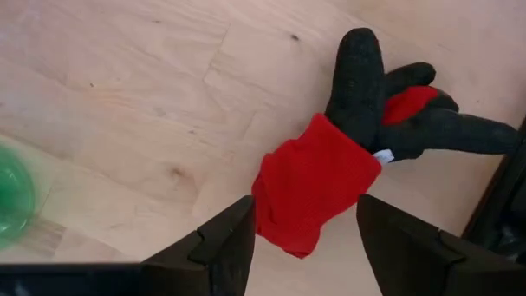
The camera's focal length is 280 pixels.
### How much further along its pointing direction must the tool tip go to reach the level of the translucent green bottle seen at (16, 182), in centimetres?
8.9 centimetres

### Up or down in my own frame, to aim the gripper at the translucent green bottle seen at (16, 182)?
Down

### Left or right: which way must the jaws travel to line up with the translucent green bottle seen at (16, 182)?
Left

